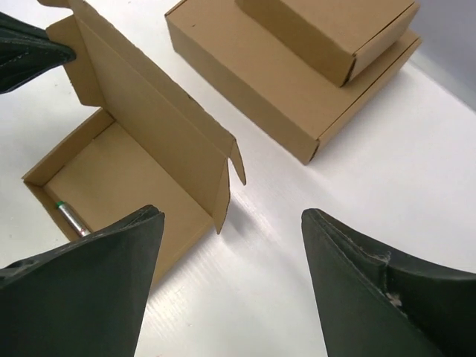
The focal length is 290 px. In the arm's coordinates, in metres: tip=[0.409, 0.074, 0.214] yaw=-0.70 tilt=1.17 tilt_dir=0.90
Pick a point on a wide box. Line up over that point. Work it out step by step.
Wide box: at (339, 36)
Where the gripper would land: (244, 243)
Error right in the image: about 0.099 m
Error up in the image: about 0.192 m
Image right, in the arm's axes = (cos(yaw), sin(yaw)) = (cos(-0.70), sin(-0.70)) = (0.765, -0.644)
Image up, in the arm's axes = (-sin(yaw), cos(yaw)) = (0.644, 0.765)
Move = error right * image right + error up * image up = 0.099 * (0.765, -0.644) + 0.192 * (0.644, 0.765) = (0.199, 0.083) m
New position = tip + move = (0.409, 0.074) + (0.199, 0.083) = (0.608, 0.157) m
Distance to move = sqrt(0.199^2 + 0.083^2) = 0.216 m
Already lined up (within 0.02 m)? 0.216 >= 0.02, so no
